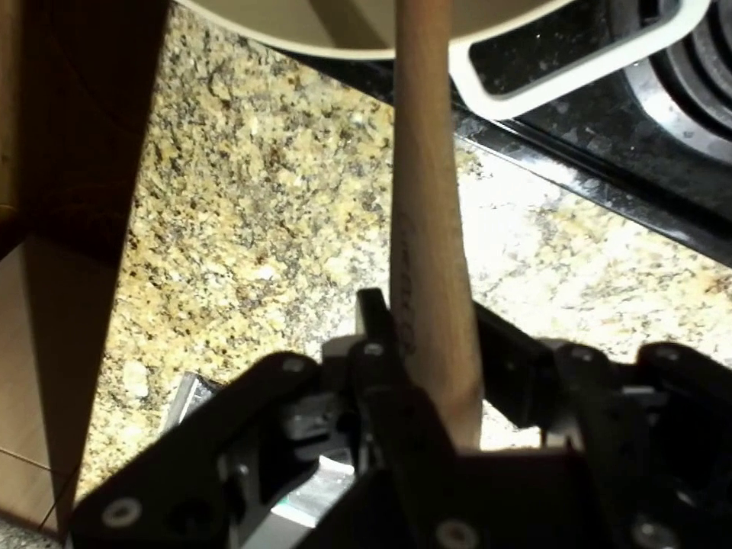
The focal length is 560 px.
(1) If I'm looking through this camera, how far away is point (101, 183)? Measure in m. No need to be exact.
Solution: Maybe 1.49 m.
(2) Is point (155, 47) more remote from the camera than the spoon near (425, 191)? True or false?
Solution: True
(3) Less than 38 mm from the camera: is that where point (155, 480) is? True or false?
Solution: False
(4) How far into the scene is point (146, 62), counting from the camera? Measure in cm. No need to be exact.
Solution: The depth is 127 cm.
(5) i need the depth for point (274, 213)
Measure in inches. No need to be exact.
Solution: Approximately 18 in.
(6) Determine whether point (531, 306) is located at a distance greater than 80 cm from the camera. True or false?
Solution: False
